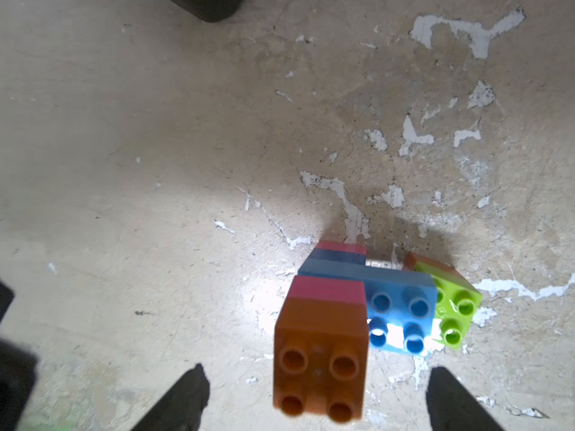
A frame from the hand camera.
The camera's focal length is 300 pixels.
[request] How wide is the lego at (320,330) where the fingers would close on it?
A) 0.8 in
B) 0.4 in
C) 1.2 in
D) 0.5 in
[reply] C
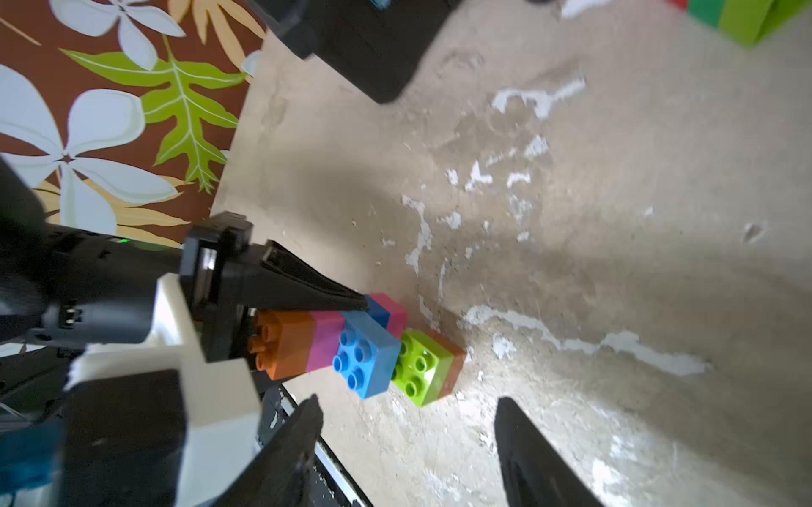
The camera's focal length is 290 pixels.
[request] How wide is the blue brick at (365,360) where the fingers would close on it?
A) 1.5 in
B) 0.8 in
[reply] A
